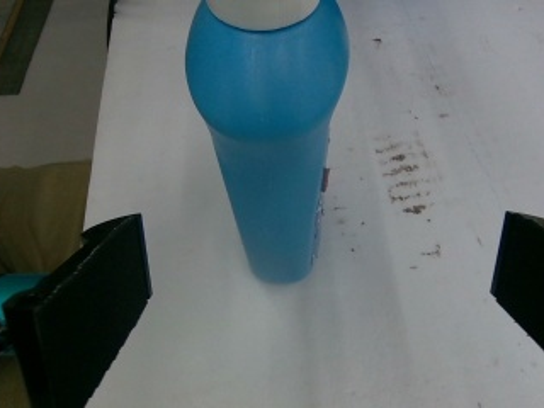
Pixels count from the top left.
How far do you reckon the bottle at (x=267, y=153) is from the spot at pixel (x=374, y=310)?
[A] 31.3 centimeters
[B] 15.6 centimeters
B
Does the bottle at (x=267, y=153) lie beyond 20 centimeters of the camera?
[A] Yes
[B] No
B
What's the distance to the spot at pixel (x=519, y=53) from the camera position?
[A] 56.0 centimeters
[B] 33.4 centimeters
B
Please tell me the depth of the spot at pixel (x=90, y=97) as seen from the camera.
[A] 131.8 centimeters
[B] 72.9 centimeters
A
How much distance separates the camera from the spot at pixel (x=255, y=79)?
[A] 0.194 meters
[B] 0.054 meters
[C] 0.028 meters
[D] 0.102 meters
D
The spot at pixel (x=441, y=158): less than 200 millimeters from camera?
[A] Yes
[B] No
B
